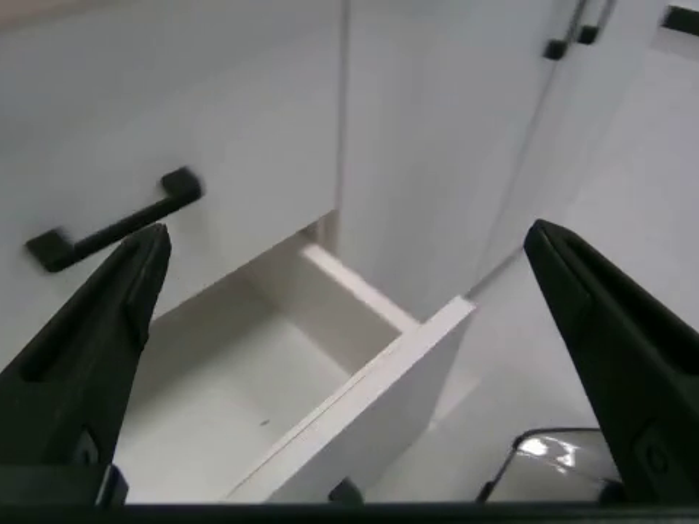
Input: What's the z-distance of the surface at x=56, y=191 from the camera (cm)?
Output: 23.7
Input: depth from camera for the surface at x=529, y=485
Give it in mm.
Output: 604
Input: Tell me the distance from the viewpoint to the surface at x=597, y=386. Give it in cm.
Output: 11.6
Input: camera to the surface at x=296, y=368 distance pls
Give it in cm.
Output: 56.9
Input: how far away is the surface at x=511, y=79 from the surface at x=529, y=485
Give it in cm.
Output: 52.0
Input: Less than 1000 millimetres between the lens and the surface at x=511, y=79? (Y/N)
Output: Y.
